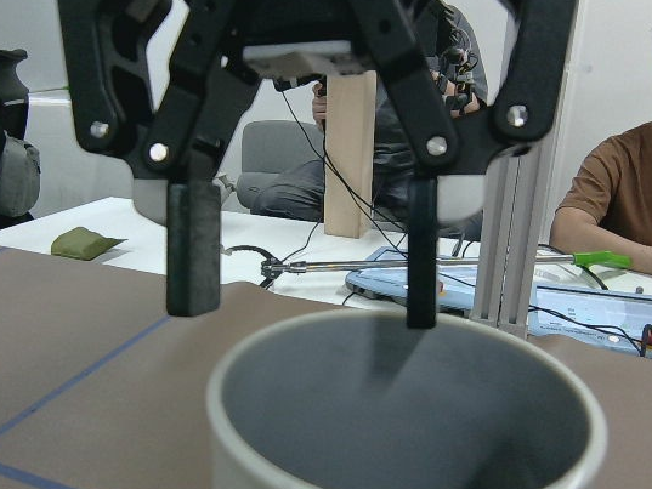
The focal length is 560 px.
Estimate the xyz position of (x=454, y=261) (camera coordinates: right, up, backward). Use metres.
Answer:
(0.254, -0.034, -1.104)

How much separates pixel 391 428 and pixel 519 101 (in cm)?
9.4

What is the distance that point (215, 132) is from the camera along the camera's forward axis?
15.9cm

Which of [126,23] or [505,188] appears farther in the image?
[505,188]

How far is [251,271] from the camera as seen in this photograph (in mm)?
1134

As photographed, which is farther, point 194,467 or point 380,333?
point 194,467

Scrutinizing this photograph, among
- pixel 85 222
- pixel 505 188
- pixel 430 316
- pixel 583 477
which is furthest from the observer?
pixel 85 222

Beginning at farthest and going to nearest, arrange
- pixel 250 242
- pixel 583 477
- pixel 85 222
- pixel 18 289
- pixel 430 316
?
pixel 85 222
pixel 250 242
pixel 18 289
pixel 430 316
pixel 583 477

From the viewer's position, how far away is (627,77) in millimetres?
2243

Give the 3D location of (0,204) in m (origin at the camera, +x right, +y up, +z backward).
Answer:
(-1.363, 0.168, -2.369)

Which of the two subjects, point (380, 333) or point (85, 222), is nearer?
point (380, 333)

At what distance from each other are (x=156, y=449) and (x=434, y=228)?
0.42 meters

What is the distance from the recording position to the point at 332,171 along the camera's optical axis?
135.0cm

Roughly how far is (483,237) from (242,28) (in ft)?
1.73

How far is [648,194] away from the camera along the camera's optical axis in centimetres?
137.4

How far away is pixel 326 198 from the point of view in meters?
1.38

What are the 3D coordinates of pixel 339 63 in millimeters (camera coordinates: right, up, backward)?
(4, 48, -148)

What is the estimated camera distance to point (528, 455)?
0.468 ft

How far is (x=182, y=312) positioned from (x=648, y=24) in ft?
8.38

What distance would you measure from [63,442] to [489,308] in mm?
461

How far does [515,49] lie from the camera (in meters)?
0.13

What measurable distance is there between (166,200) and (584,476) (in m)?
0.12

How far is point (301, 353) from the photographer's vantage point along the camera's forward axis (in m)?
0.15
